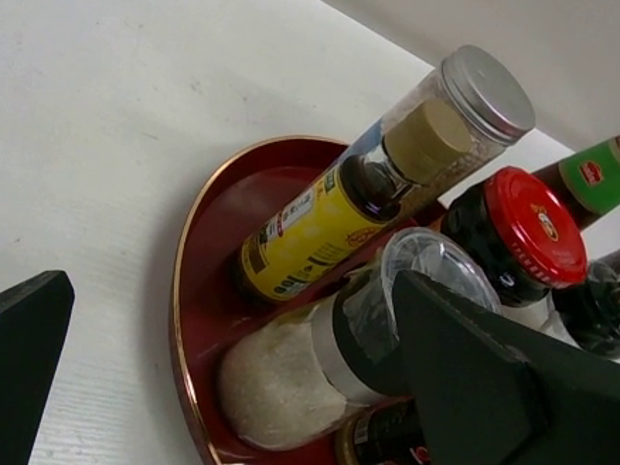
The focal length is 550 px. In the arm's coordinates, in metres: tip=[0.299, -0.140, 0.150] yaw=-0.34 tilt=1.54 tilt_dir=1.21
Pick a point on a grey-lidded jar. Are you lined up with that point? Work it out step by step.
Grey-lidded jar: at (470, 80)
Where the gripper would land if lowered straight down: (70, 420)
Gap right in the picture ~ 0.123 m
Gap up in the picture ~ 0.144 m
Picture right, in the arm's axes = (cos(yaw), sin(yaw)) = (cos(-0.34), sin(-0.34)) = (0.943, -0.333)
Picture up, in the arm's axes = (-sin(yaw), cos(yaw)) = (0.333, 0.943)
Move = gap right * picture right + gap up * picture up = 0.123 * (0.943, -0.333) + 0.144 * (0.333, 0.943) = (0.164, 0.095) m
Target = tip + move = (0.299, -0.140) + (0.164, 0.095) = (0.463, -0.045) m
Distance to move = sqrt(0.164**2 + 0.095**2) = 0.190 m
Lined up (within 0.02 m)? 0.190 >= 0.02, so no
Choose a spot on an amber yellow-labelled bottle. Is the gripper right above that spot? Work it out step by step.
Amber yellow-labelled bottle: at (350, 203)
Where the gripper would land if lowered straight down: (70, 420)
Gap right in the picture ~ 0.078 m
Gap up in the picture ~ 0.080 m
Picture right, in the arm's axes = (cos(yaw), sin(yaw)) = (cos(-0.34), sin(-0.34)) = (0.943, -0.333)
Picture up, in the arm's axes = (-sin(yaw), cos(yaw)) = (0.333, 0.943)
Move = gap right * picture right + gap up * picture up = 0.078 * (0.943, -0.333) + 0.080 * (0.333, 0.943) = (0.100, 0.049) m
Target = tip + move = (0.299, -0.140) + (0.100, 0.049) = (0.399, -0.091) m
Distance to move = sqrt(0.100**2 + 0.049**2) = 0.111 m
Lined up (within 0.02 m)? 0.111 >= 0.02, so no
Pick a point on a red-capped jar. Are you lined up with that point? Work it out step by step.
Red-capped jar: at (510, 221)
Where the gripper would land if lowered straight down: (70, 420)
Gap right in the picture ~ 0.146 m
Gap up in the picture ~ 0.076 m
Picture right, in the arm's axes = (cos(yaw), sin(yaw)) = (cos(-0.34), sin(-0.34)) = (0.943, -0.333)
Picture up, in the arm's axes = (-sin(yaw), cos(yaw)) = (0.333, 0.943)
Move = gap right * picture right + gap up * picture up = 0.146 * (0.943, -0.333) + 0.076 * (0.333, 0.943) = (0.163, 0.023) m
Target = tip + move = (0.299, -0.140) + (0.163, 0.023) = (0.462, -0.117) m
Distance to move = sqrt(0.163**2 + 0.023**2) = 0.165 m
Lined up (within 0.02 m)? 0.165 >= 0.02, so no
